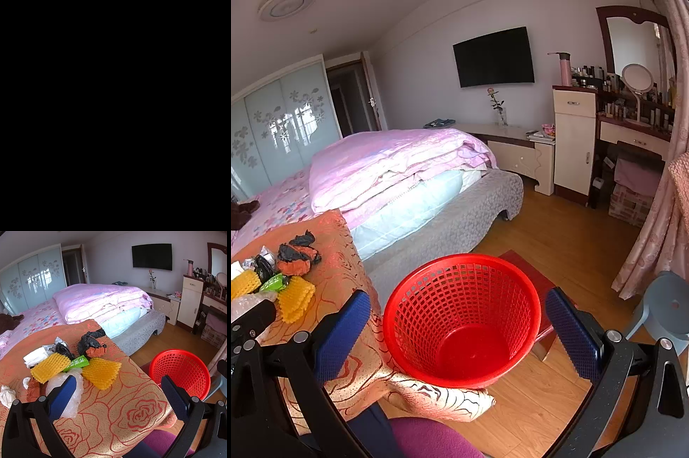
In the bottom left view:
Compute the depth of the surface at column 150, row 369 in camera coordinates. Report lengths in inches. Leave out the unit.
11.2
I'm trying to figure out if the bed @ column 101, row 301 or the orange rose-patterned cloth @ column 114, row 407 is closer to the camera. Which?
orange rose-patterned cloth
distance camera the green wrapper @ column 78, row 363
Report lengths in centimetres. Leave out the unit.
22.2
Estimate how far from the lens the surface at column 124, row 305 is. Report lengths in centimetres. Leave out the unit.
88.2
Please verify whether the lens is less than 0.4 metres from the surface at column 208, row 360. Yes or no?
No.
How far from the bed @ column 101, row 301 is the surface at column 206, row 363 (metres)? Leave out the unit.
1.232
